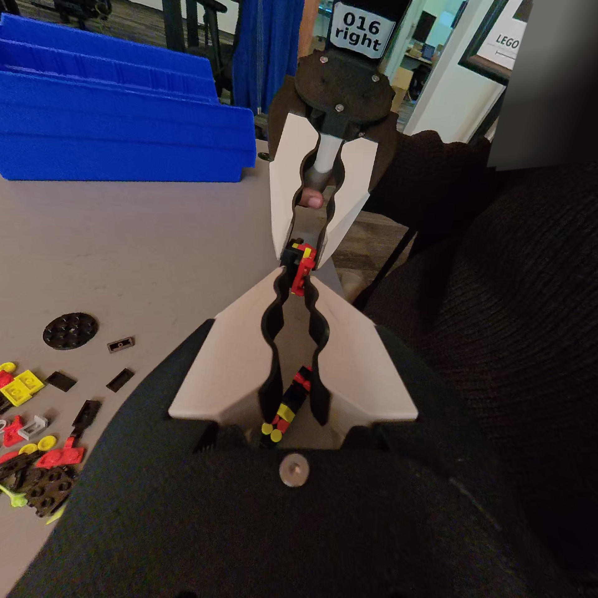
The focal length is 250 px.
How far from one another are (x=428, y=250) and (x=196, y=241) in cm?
25.6

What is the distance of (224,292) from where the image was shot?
25.5 centimetres

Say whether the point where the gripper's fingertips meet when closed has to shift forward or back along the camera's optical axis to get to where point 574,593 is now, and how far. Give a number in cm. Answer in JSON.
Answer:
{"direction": "back", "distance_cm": 11.3}

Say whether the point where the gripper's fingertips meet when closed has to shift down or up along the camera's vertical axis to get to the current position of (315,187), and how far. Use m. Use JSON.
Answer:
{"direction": "up", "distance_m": 0.088}

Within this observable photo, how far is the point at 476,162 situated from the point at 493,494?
0.990 ft

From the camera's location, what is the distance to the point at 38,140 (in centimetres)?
25.7

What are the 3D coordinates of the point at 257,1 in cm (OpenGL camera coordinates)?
(-20.0, 143.3, -121.0)

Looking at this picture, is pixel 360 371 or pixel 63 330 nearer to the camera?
pixel 360 371

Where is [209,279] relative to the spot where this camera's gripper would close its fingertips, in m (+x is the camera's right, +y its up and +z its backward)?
(-0.093, 0.006, -0.108)

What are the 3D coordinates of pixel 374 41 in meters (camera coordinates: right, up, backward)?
(0.051, 0.174, -0.170)

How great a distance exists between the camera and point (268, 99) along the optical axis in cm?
157.4

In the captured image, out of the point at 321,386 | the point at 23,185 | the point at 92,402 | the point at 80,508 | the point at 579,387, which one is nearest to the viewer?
the point at 80,508

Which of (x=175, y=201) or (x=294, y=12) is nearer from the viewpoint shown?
(x=175, y=201)

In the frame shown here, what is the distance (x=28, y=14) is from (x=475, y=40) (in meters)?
4.726

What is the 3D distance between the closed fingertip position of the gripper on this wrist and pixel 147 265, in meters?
0.183

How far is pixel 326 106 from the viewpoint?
0.174 metres

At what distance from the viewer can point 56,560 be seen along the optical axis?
4.2 centimetres

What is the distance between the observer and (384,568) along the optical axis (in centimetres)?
3.9

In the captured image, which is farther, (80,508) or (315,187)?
(315,187)

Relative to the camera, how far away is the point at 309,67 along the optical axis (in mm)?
178

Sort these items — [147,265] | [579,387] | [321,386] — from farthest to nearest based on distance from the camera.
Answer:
[147,265] → [579,387] → [321,386]

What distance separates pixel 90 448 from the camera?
6.10 inches

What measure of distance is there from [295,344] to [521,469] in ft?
0.548

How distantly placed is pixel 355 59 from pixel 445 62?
300.4cm

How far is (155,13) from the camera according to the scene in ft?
14.335

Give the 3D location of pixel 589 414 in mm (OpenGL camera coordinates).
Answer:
(138, -55, -119)

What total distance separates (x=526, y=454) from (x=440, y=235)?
22.2cm
